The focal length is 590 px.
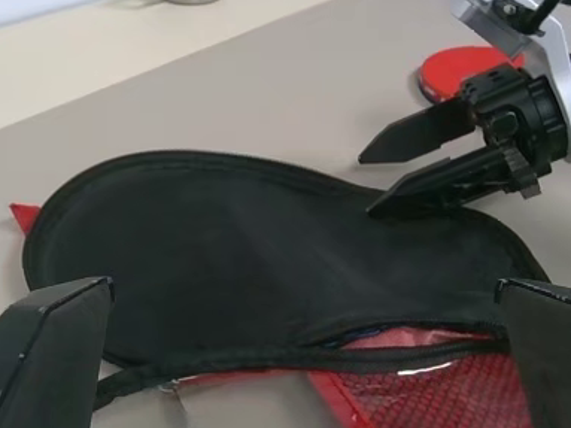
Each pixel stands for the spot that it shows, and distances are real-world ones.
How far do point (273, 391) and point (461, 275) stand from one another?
0.120 m

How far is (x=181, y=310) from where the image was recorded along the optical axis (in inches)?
11.05

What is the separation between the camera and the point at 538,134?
1.016 ft

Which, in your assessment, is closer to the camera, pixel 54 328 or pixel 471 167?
pixel 54 328

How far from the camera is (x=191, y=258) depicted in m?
0.311

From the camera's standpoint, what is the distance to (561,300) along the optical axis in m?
0.086

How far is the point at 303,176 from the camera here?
14.55 inches

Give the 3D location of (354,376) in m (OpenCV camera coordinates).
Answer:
(0.029, 0.069, 0.249)

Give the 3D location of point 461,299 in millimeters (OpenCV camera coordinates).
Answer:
(85, 42, 290)

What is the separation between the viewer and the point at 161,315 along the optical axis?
0.278m

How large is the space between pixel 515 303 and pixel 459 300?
0.642ft

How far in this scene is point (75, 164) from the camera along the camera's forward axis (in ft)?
1.267

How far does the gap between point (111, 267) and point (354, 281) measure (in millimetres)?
125

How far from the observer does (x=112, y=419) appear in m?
0.232

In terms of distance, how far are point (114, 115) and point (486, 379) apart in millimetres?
323

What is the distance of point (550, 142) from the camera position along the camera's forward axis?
31.1cm

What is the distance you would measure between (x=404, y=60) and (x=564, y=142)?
0.270m

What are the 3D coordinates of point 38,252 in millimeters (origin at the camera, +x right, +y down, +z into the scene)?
(-131, 21, 305)

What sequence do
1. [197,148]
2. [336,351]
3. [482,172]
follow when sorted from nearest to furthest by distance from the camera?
[336,351]
[482,172]
[197,148]

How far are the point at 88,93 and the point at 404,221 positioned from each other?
0.943 feet

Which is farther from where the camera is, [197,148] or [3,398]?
[197,148]

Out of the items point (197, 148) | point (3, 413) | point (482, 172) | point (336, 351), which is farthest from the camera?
point (197, 148)
